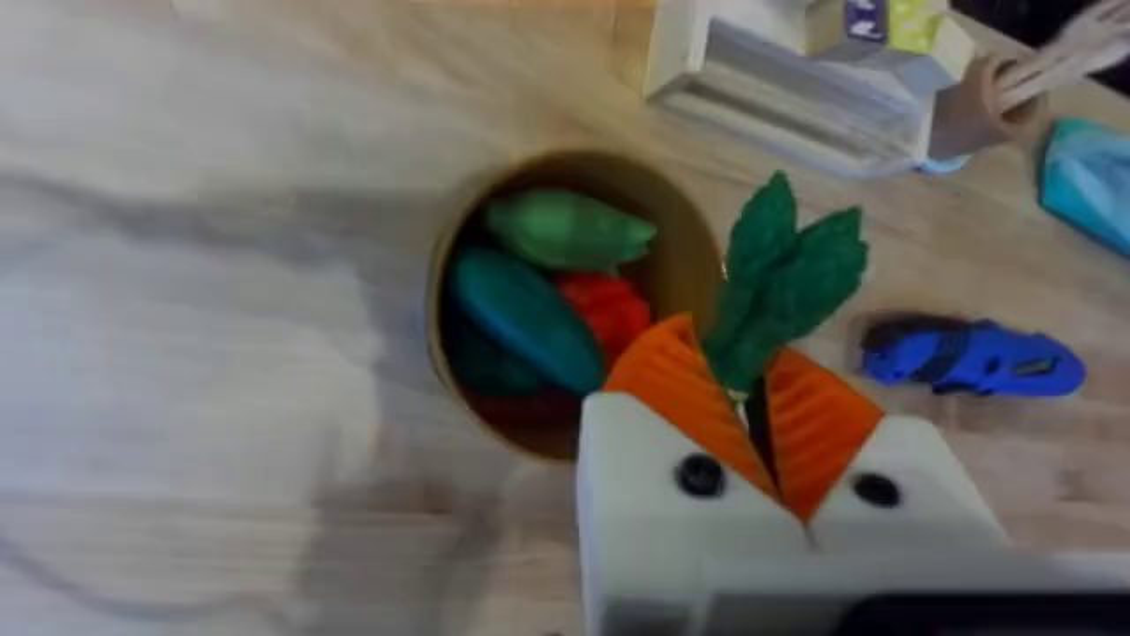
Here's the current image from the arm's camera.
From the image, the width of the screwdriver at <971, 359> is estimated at 5.3 cm.
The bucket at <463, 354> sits 27.9 cm from the camera.
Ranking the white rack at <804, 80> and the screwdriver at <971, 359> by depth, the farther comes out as the screwdriver.
